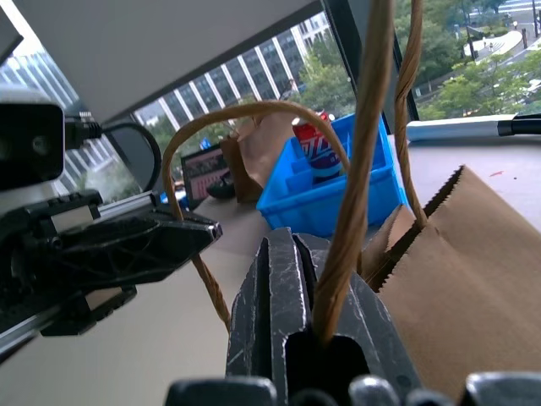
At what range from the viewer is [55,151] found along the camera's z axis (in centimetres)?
16.4

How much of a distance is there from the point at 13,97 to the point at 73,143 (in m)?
0.044

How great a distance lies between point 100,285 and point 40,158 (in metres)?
0.069

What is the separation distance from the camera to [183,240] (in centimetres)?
13.1

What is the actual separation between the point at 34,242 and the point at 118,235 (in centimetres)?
3.8

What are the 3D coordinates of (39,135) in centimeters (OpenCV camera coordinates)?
(-10.8, -3.2, 15.7)

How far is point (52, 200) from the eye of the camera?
148mm

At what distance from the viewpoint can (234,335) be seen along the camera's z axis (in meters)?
0.062

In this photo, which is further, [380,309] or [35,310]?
[35,310]

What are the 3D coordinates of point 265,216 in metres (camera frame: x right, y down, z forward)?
(0.000, 0.019, 0.478)

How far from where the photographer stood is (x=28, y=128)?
5.98 inches

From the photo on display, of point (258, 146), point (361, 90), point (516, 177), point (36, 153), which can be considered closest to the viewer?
point (361, 90)

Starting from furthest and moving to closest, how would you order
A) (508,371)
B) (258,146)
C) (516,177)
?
(258,146)
(516,177)
(508,371)

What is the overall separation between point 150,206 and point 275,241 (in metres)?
0.132

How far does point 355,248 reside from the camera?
0.061m

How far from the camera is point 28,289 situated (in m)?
0.135

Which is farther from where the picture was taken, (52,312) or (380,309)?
(52,312)

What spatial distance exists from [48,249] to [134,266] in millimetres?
37

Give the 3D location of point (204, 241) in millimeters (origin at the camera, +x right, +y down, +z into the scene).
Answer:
(-24, 15, 132)

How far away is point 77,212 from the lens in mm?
154

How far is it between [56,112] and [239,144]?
0.502 meters

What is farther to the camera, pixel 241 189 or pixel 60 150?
pixel 241 189

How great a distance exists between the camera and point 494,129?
1.570ft
